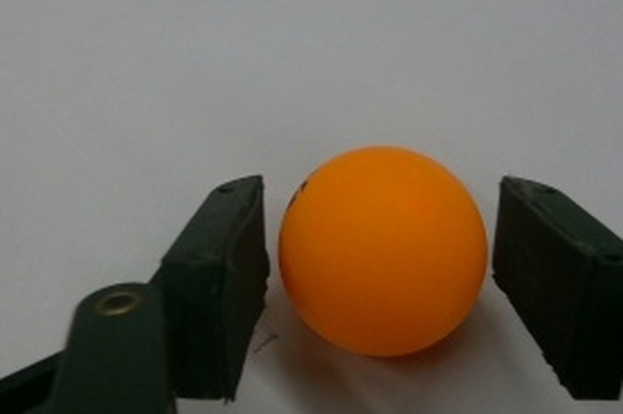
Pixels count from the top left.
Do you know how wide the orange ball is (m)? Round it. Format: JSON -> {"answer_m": 0.03}
